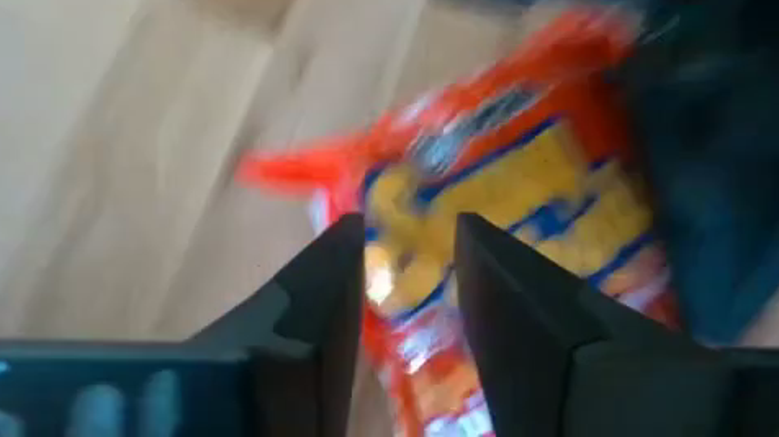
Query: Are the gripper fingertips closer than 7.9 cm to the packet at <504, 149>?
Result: Yes.
